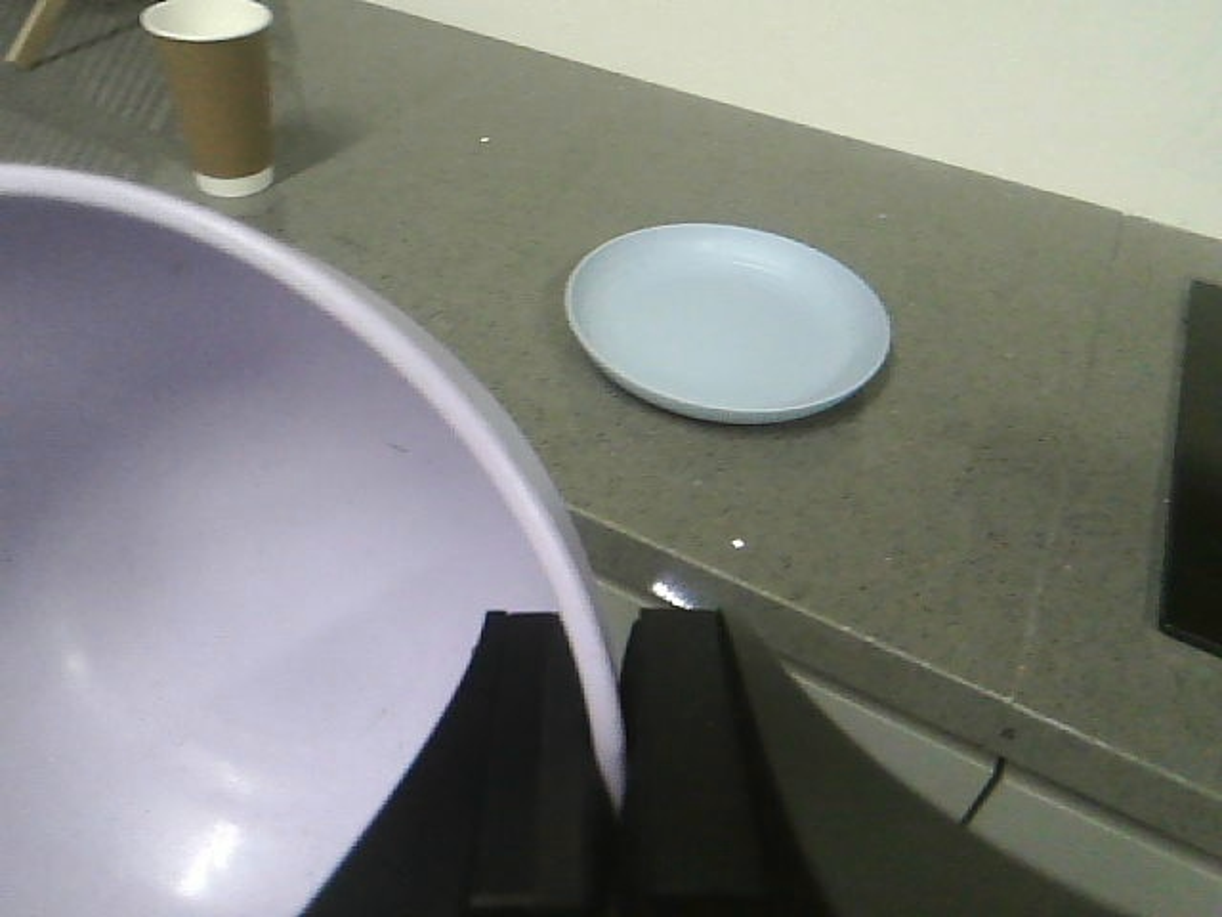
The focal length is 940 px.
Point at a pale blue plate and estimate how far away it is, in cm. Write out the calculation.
Pixel: (718, 323)
Opposite edges: (566, 301), (887, 347)
Apparent size = √((887 − 566)² + (347 − 301)²) = 324 px
Actual size ≈ 22.7 cm
Depth = focal length × actual size ÷ apparent size = 940 × 22.7 ÷ 324 = 65.9 cm
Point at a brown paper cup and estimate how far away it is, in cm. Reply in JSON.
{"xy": [214, 65], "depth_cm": 70.2}
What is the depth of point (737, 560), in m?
0.53
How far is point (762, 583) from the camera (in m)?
0.52
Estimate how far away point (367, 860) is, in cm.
7.3
